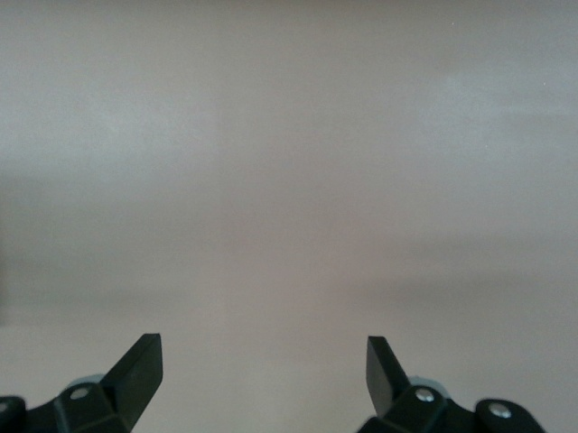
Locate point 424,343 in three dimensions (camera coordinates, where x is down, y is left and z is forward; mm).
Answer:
(221, -234, 612)

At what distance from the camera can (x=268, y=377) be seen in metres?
0.621

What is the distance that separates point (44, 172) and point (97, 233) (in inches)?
5.06

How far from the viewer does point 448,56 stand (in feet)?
1.781

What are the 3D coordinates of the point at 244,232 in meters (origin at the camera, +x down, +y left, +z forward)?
(0.024, 0.078, 0.584)

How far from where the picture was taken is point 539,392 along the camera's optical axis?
625 millimetres

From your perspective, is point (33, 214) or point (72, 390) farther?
point (33, 214)

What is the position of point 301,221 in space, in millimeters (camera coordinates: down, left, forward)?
(6, -16, 582)

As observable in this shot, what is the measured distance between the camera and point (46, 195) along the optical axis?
576 millimetres

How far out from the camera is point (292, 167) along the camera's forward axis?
569 mm

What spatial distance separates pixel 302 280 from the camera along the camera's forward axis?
1.957 ft

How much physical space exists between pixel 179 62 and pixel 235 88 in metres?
0.096

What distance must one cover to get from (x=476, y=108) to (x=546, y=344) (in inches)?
17.03

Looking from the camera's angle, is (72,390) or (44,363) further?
(44,363)

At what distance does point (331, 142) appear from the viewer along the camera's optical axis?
0.563 metres

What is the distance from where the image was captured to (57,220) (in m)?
0.582

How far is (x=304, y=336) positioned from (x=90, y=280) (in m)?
0.382

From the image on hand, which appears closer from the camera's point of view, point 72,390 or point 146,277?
point 72,390

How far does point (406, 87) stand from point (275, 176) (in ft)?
0.828

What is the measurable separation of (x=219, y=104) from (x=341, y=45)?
21.2 cm

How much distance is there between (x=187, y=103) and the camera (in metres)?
0.554
